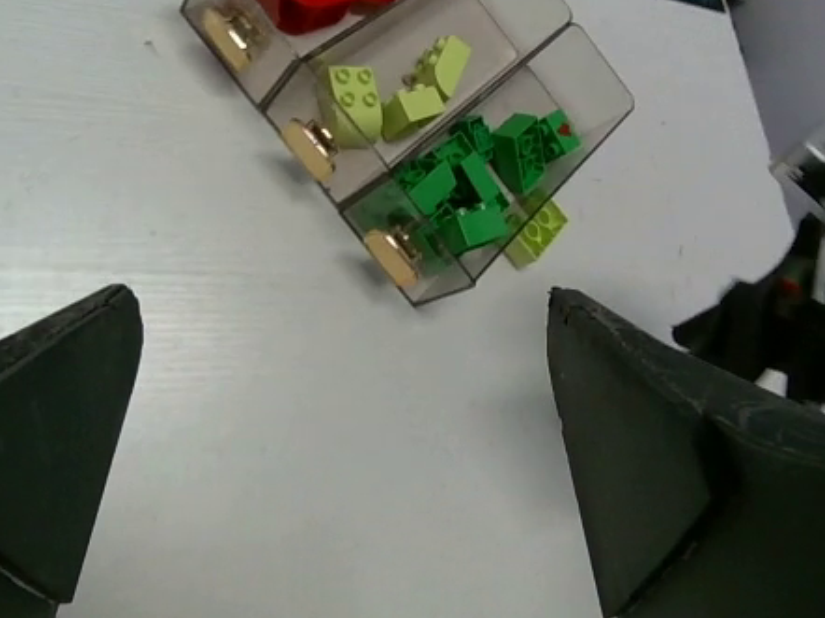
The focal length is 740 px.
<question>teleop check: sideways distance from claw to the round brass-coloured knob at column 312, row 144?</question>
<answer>left by 2.7 cm</answer>
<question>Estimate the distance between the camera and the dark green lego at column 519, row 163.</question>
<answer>approximately 51.1 cm</answer>
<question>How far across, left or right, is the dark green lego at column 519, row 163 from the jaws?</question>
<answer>right by 11.0 cm</answer>
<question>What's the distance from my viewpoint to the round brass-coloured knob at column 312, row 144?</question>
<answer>approximately 41.2 cm</answer>
